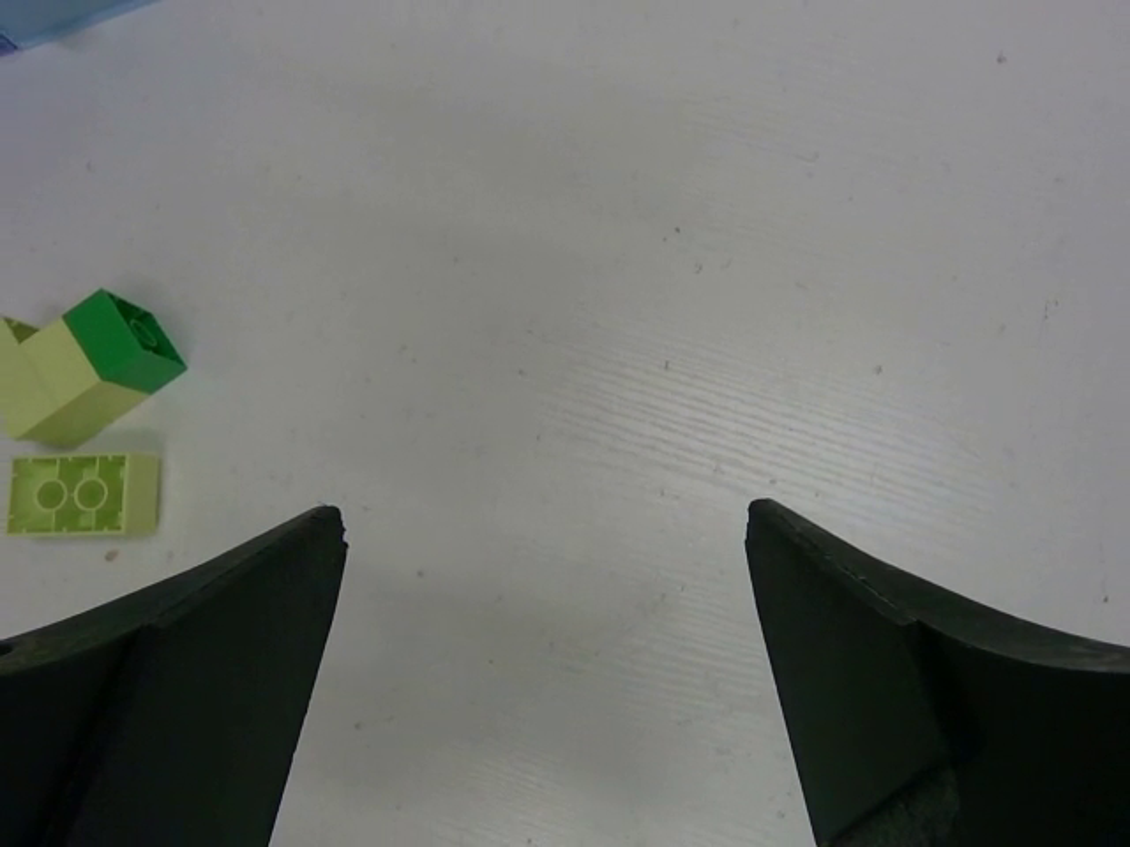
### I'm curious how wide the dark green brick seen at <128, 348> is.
approximately 4.4cm

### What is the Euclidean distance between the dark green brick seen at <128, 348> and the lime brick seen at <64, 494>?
approximately 6.2cm

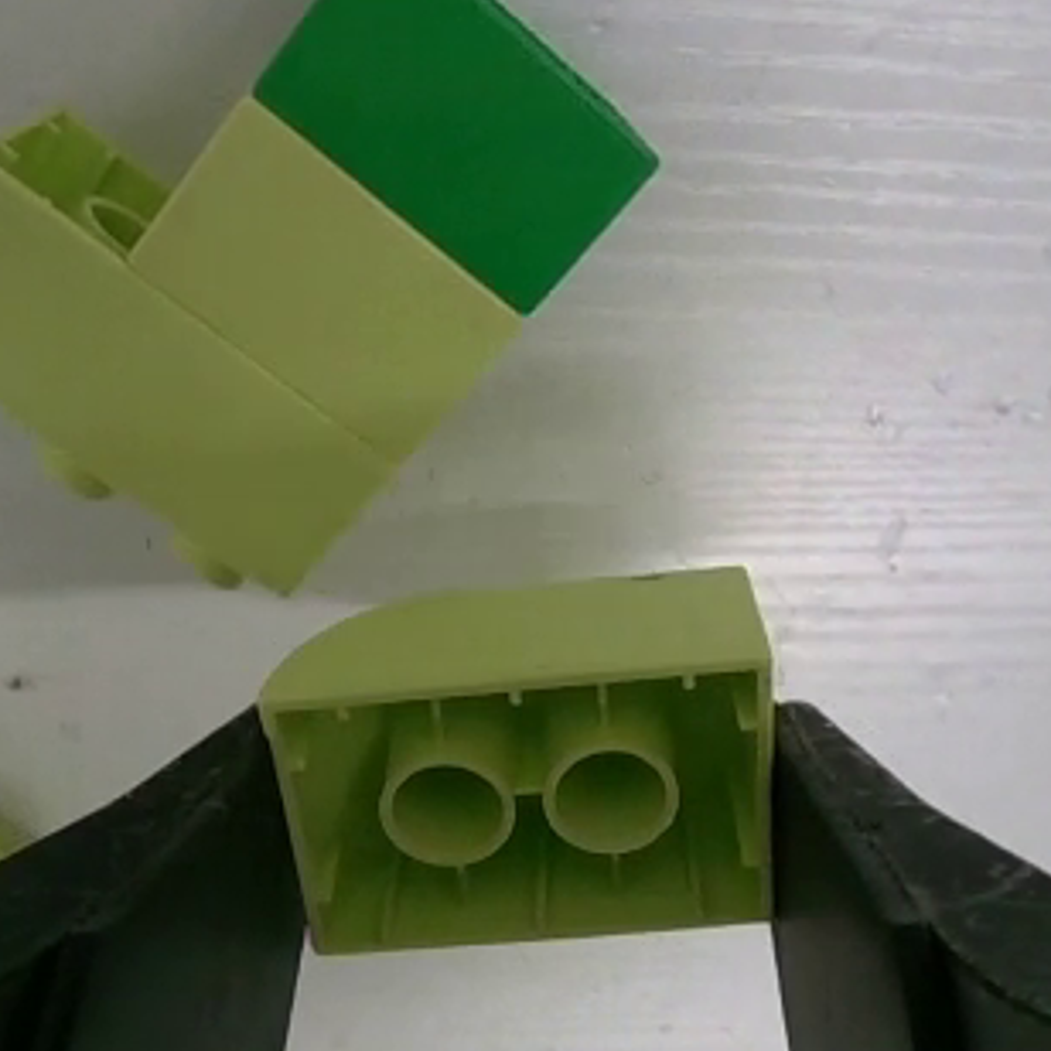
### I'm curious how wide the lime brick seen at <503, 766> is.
approximately 4.8cm

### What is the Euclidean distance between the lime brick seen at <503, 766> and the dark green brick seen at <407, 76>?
approximately 6.2cm

